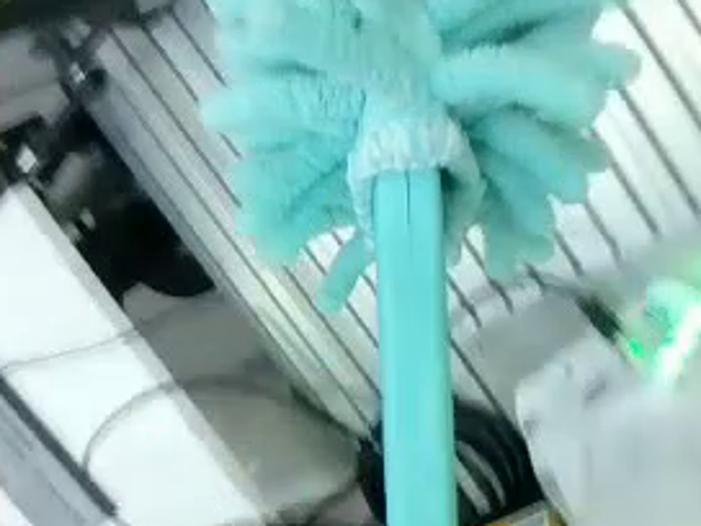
Relative to the camera, the point at x=132, y=52 sits at a depth of 66.0 cm.
By my estimate, the point at x=124, y=210 is 70.8 cm from the camera.
The estimated depth of the point at x=385, y=27 from the camera is 13.0 cm.
Seen from the camera, the point at x=86, y=323 lies at a depth of 68.6 cm.
The straight-line distance between the point at x=124, y=210 and the point at x=295, y=11 is 59.8 cm.
The point at x=271, y=465 appears at a camera distance of 71.3 cm.
The depth of the point at x=91, y=375 is 71.6 cm.
